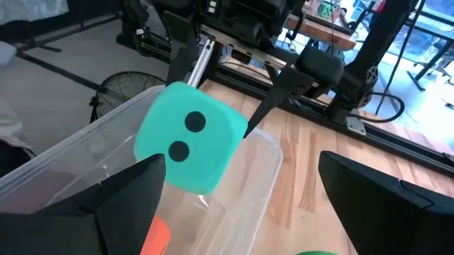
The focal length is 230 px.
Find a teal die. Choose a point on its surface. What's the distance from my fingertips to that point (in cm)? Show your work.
Where the fingertips would meet: at (248, 165), depth: about 10.9 cm
Teal die: at (193, 127), depth: about 18.7 cm
Ahead = object depth - fingertip depth = 18.7 - 10.9 = 7.8 cm
Right of the fingertips: about -3.7 cm
Down from the fingertips: about -1.7 cm
Total distance = sqrt(ahead^2 + right^2 + down^2) = sqrt(7.8^2 + (-3.7)^2 + (-1.7)^2) = 8.8 cm
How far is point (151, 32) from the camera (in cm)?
66.9
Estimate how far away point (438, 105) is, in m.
3.432
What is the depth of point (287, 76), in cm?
20.0
